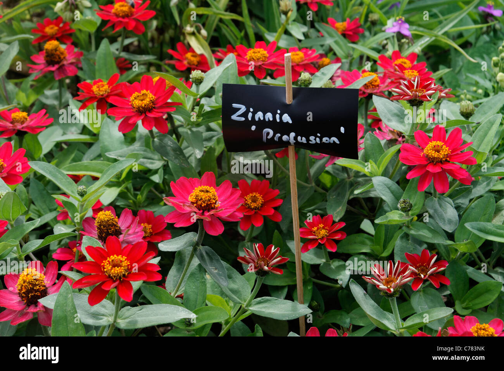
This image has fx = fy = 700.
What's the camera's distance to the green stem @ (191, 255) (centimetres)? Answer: roughly 48.6 cm
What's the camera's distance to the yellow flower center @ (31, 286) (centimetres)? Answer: roughly 47.8 cm
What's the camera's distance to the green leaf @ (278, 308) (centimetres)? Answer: roughly 48.7 cm
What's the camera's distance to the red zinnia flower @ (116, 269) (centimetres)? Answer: roughly 43.6 cm
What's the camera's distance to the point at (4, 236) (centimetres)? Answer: roughly 50.1 cm
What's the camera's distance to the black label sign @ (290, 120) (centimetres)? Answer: roughly 49.0 cm
